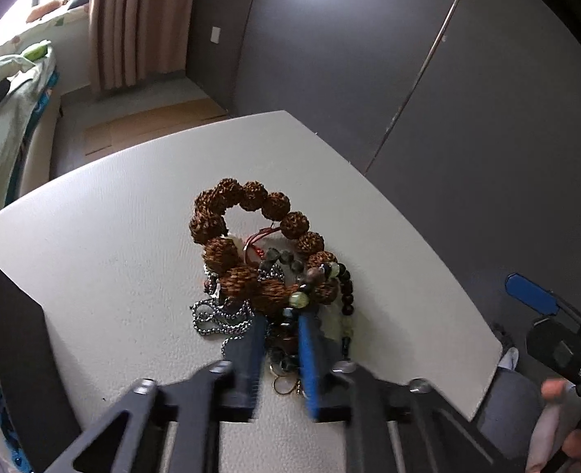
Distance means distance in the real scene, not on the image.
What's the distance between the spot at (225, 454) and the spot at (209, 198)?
14cm
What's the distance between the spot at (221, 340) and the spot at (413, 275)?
15cm
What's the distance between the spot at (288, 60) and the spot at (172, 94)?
81cm
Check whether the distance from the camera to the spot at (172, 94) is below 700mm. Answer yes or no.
No
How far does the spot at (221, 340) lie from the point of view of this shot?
13cm
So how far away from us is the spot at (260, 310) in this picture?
12cm
